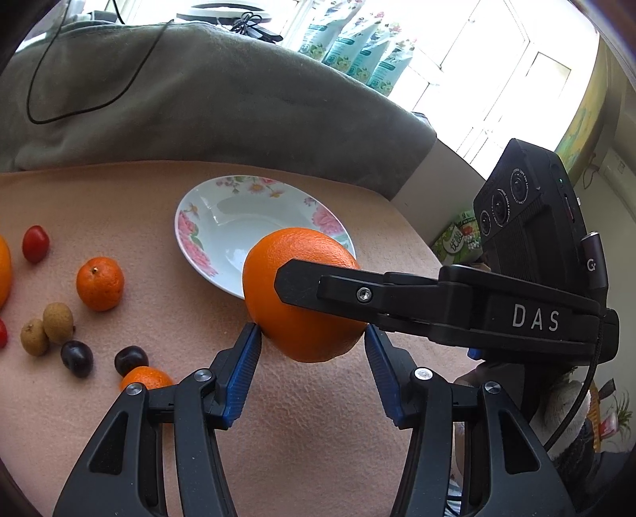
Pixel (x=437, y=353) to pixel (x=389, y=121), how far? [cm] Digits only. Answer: 35.0
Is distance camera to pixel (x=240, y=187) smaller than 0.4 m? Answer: yes
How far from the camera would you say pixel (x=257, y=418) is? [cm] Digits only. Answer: 13.2
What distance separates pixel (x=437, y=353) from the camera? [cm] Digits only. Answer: 23.9
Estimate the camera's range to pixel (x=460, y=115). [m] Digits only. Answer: 1.237
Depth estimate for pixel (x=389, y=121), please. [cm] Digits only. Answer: 33.7
